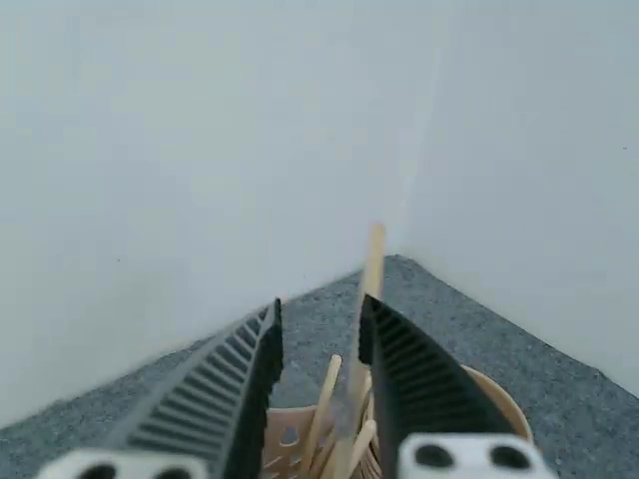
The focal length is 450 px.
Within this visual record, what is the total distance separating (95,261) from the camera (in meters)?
0.408

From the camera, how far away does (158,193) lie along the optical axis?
1.356 feet

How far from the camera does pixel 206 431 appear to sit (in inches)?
3.23

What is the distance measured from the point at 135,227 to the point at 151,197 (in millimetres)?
32

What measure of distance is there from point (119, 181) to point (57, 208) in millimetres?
51

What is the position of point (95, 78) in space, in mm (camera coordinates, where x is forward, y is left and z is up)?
(327, 155, 113)

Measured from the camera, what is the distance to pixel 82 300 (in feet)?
1.369

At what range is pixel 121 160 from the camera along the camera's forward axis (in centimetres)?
37.3

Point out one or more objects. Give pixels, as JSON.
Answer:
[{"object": "wooden chopstick", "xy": [374, 261]}, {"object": "chopsticks", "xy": [319, 409]}]

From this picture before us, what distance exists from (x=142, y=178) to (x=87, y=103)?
8.0cm

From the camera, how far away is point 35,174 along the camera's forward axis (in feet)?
1.103

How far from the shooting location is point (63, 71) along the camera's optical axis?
31.1 cm

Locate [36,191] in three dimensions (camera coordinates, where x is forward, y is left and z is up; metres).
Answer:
(0.345, 0.208, 0.034)

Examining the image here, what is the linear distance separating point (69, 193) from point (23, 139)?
0.182 ft

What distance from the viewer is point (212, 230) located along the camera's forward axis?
0.483m
